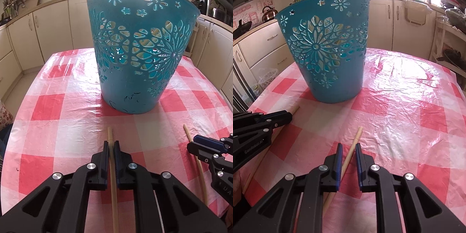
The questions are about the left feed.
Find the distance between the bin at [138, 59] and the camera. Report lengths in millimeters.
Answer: About 87 mm from the camera.
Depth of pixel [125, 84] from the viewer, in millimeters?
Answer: Roughly 117 mm.
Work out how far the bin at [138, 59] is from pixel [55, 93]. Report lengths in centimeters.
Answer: roughly 15.5 cm
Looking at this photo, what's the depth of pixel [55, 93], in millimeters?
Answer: About 171 mm from the camera.
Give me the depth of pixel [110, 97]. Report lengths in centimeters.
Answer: 14.8 cm or so.
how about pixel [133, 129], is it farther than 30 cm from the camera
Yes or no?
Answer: no
